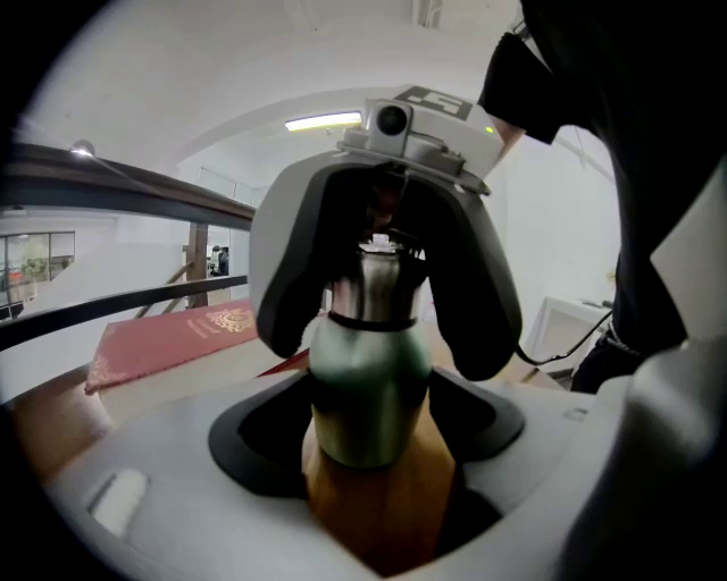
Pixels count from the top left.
1. Can you estimate how far the travel cup near (369, 387) is from the spot at pixel (226, 187) in inches? A rough figure will do. Answer in JSON.
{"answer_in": 159}
2. In this picture, how far from the camera is the spot at pixel (374, 348) in inches? A rough figure will do. Answer in JSON.
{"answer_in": 3}
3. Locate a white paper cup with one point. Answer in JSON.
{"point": null}
